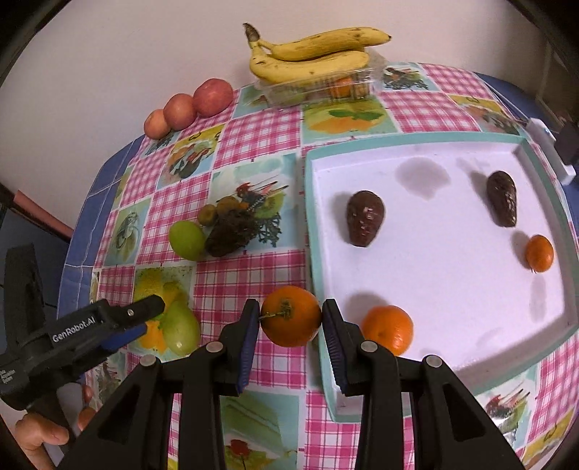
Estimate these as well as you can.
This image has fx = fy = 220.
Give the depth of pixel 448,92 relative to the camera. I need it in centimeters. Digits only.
22.4
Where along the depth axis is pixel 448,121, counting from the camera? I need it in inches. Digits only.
7.7
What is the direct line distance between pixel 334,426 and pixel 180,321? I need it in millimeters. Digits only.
166
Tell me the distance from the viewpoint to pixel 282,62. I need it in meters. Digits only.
0.230
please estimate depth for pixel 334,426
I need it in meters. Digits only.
0.138
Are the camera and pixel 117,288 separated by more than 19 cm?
Yes.
